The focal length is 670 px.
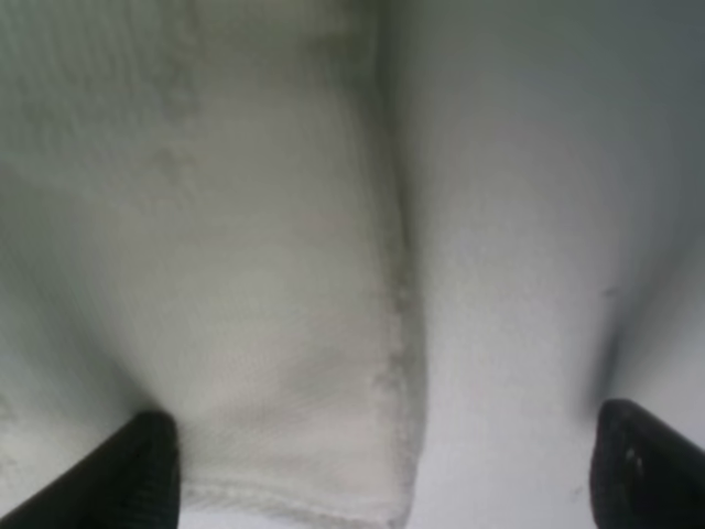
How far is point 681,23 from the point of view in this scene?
0.083m

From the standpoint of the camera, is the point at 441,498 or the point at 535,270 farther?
the point at 441,498

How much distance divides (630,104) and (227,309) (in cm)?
6.4

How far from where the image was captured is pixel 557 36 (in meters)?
0.083

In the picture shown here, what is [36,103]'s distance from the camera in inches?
3.38

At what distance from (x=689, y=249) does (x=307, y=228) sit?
5.7 centimetres

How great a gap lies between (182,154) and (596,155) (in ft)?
0.184

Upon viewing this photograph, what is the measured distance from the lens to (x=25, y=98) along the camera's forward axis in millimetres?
86

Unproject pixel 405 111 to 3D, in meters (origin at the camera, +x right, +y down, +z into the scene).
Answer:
(0.007, -0.020, 0.088)

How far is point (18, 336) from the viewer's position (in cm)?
10.6

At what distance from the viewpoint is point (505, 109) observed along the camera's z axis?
0.088 m

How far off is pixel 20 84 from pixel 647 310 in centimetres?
9.6

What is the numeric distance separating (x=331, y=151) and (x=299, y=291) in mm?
24

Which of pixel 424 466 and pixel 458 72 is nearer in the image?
pixel 458 72

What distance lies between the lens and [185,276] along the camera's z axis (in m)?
0.101

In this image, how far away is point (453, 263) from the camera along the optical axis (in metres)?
0.101

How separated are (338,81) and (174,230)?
3.2cm

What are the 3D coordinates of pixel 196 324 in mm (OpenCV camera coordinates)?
(-24, 10, 106)

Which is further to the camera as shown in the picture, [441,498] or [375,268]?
[441,498]

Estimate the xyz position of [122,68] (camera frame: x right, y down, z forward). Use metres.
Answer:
(-0.028, -0.024, 0.084)

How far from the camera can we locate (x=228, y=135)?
0.089 m
